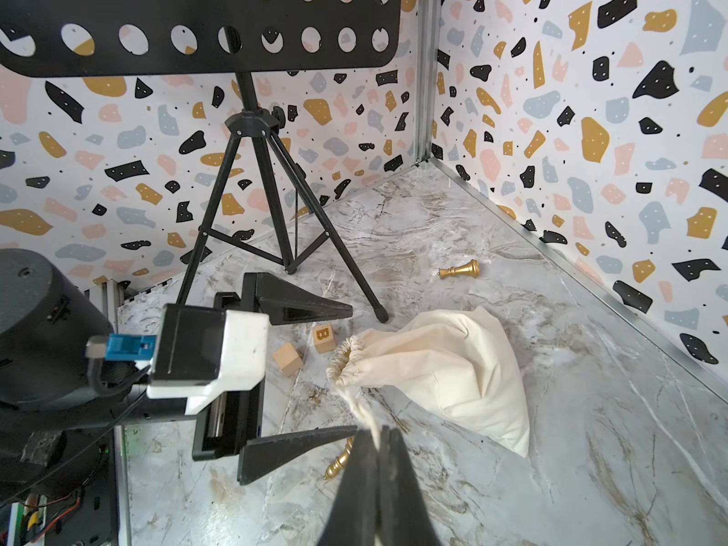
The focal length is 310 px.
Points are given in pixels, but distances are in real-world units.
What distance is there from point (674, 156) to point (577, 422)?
1.092 ft

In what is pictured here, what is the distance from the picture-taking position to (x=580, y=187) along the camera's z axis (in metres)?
0.47

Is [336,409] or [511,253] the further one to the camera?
[511,253]

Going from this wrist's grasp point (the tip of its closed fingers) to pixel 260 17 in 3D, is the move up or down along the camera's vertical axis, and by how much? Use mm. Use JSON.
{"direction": "up", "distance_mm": 300}

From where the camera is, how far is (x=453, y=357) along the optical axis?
13.00 inches

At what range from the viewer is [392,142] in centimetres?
73.2

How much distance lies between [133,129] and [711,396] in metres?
0.90

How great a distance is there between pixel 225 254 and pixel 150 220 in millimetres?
137

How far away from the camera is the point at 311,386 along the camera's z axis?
0.45 m

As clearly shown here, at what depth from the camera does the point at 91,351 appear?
180 mm

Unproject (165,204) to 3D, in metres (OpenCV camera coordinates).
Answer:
(-0.363, -0.117, 0.581)

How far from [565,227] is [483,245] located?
0.14m

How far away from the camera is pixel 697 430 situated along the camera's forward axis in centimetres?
36.0

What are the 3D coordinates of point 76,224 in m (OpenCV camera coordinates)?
(-0.476, -0.074, 0.533)

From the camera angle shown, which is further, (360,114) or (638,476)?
(360,114)

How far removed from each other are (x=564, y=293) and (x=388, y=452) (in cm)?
52.5

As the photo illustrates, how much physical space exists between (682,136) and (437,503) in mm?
496

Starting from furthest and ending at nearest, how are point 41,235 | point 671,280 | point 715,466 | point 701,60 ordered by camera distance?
1. point 41,235
2. point 671,280
3. point 715,466
4. point 701,60

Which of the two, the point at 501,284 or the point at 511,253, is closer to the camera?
the point at 501,284

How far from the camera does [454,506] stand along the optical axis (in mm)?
348

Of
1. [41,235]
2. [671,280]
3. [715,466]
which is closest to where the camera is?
[715,466]

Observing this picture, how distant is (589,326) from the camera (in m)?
0.45

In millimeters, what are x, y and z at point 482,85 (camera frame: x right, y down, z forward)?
(221, -323, 552)

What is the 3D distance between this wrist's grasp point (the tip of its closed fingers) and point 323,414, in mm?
359

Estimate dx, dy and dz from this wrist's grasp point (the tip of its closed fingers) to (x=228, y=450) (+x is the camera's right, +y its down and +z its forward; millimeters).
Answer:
(-91, 55, 104)

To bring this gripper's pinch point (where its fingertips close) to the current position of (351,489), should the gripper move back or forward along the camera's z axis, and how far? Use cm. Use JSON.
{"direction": "back", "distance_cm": 2.6}

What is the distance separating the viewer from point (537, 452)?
1.208 feet
